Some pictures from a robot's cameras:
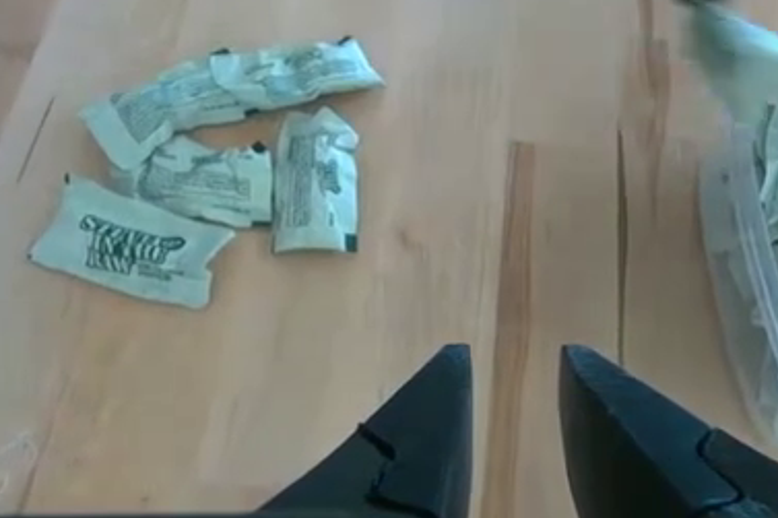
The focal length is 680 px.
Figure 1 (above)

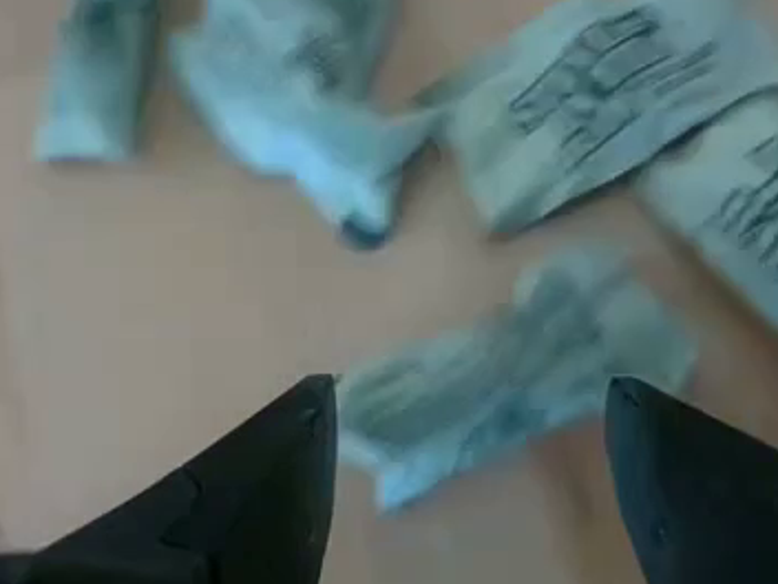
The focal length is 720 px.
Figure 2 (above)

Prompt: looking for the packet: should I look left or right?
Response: right

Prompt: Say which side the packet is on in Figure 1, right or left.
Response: left

